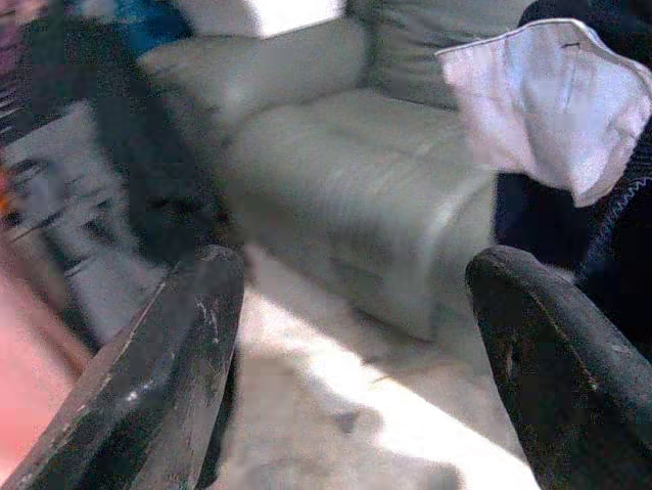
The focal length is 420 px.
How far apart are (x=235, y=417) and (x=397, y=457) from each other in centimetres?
34.2

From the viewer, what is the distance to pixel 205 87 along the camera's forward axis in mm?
896

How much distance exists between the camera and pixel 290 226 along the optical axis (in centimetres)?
88.7

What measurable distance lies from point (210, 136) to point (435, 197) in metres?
0.544

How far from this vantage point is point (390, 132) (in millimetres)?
905

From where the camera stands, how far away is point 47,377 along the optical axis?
1.883 ft

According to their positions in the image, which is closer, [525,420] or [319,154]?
[525,420]

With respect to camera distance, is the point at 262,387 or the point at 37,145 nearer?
the point at 37,145

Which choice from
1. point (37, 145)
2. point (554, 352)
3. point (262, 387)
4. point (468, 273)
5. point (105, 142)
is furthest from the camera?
point (262, 387)

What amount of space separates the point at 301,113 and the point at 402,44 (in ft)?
1.055

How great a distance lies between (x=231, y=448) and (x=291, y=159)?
59.6 cm

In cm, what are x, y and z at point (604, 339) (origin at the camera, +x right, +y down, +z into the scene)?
(4.1, 1.4, 6.1)

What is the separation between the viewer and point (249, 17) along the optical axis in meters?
0.976

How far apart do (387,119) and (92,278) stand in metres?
0.707

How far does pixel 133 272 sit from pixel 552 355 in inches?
22.42

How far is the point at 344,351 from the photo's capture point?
97.3cm

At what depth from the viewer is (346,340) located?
3.269 feet

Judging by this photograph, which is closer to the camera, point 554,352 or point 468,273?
point 554,352

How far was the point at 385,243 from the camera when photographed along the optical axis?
0.730 m

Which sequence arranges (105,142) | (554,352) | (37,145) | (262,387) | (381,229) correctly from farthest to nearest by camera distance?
(262,387)
(381,229)
(105,142)
(37,145)
(554,352)

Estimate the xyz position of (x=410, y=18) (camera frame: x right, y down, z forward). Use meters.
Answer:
(0.207, -0.555, 1.008)

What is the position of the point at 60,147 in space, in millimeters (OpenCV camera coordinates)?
(-305, -112, 476)

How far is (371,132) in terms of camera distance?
91.3 cm
